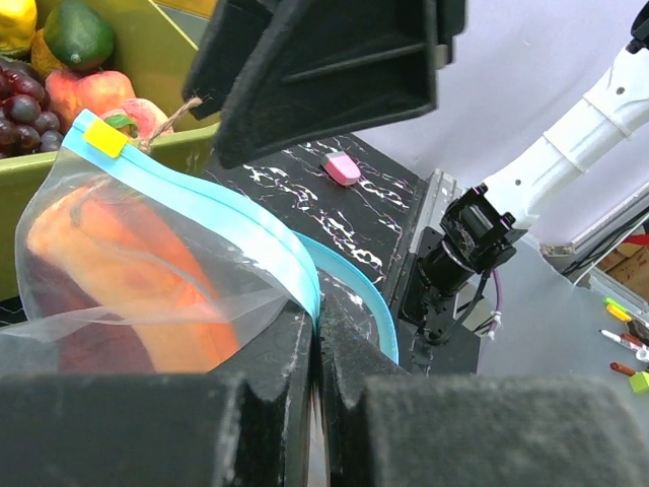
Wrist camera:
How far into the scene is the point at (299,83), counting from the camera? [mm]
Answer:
approximately 151 millimeters
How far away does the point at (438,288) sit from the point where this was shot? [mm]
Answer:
approximately 572 millimeters
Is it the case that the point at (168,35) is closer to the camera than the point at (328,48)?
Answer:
no
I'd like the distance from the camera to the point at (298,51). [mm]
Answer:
approximately 144 millimeters
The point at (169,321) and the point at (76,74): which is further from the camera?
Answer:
the point at (76,74)
